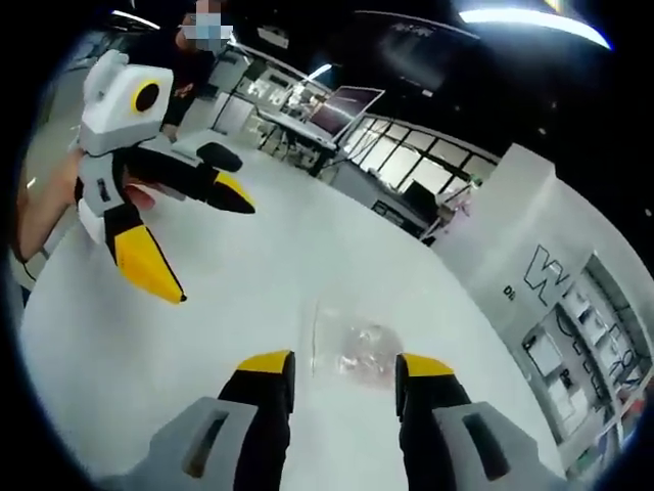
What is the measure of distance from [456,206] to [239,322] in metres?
2.85

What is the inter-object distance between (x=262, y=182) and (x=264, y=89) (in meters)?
4.86

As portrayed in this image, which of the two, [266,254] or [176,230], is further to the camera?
[266,254]

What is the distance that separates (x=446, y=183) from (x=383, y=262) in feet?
12.58

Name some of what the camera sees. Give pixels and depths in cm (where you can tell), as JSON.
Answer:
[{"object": "bag", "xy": [351, 346], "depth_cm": 21.8}, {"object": "person", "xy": [189, 61]}]

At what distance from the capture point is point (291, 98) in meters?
3.80

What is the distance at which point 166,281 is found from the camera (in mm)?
83

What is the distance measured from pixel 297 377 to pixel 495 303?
2852 millimetres

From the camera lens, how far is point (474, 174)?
3104 mm

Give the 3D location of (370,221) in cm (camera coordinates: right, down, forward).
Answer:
(10.7, -11.3, 72.4)

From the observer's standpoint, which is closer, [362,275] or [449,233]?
[362,275]

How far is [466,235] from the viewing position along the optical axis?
2.57 metres

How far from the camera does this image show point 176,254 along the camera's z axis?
0.526 feet

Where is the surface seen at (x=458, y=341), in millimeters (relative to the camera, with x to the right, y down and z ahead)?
(272, 197, 409)

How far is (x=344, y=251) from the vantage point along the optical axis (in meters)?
0.40

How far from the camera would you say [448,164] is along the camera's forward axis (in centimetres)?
355.2

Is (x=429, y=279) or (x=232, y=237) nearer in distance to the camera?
(x=232, y=237)

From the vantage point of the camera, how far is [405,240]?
0.86 meters
